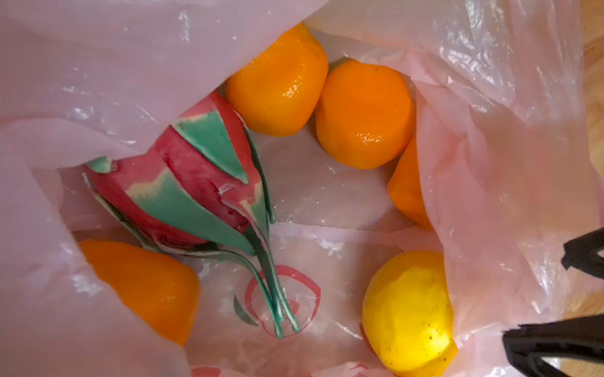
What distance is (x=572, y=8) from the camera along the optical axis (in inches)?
5.51

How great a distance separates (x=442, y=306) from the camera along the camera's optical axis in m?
0.190

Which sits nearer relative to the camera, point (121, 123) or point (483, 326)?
point (121, 123)

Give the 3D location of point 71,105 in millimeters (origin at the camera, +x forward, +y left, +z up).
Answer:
(130, 69, 24)

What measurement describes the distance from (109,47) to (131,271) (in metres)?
0.109

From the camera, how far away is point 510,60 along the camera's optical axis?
168 mm

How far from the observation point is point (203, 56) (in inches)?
5.72

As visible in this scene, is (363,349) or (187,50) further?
(363,349)

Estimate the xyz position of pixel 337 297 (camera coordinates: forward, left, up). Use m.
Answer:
(0.259, -0.028, -0.075)

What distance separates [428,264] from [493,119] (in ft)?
0.294

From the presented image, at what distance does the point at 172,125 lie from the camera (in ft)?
0.641

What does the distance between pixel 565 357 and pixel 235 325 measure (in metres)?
0.199

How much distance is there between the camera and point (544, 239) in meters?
0.187

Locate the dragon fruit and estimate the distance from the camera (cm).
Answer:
(186, 179), 19.8 cm

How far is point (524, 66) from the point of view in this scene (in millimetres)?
166

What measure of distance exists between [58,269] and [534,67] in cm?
20.7

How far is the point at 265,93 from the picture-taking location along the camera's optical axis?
0.230 m

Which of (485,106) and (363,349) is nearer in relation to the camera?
(485,106)
